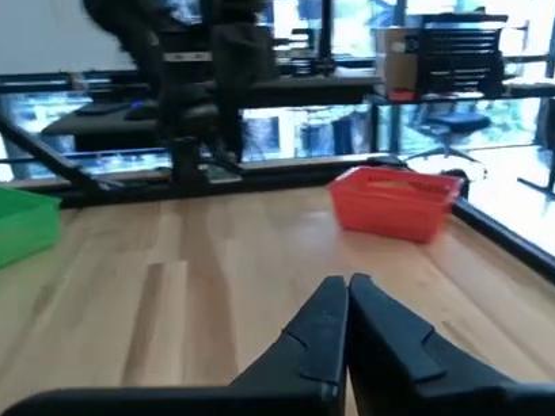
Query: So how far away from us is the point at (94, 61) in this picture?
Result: Approximately 3044 millimeters.
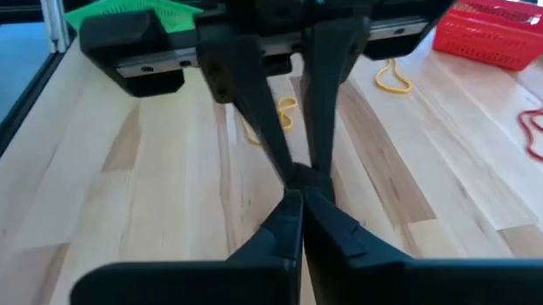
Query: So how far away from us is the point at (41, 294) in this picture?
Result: Approximately 202 millimeters.
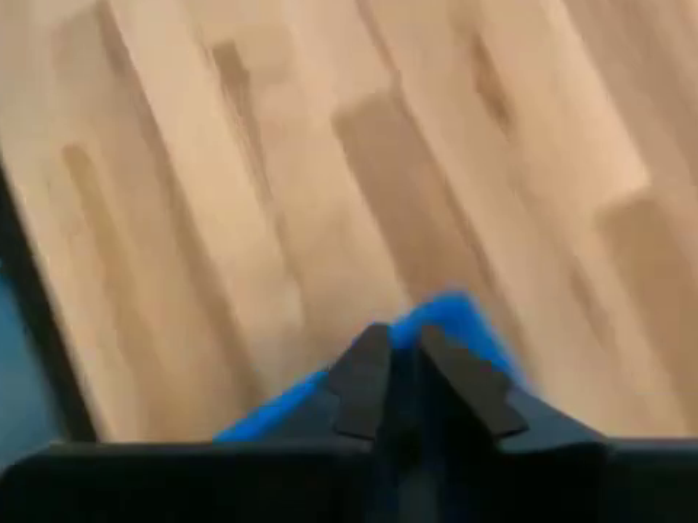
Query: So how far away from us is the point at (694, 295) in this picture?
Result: Approximately 220 millimeters.
